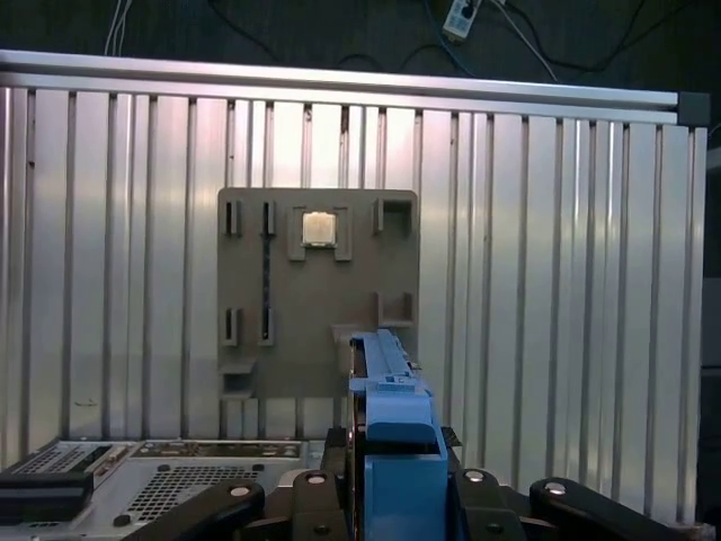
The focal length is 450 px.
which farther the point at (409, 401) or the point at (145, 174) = The point at (145, 174).
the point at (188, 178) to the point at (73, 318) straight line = 18.5cm.
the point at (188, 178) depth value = 46.7cm.
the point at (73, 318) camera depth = 45.4cm.
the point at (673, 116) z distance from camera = 50.5cm.
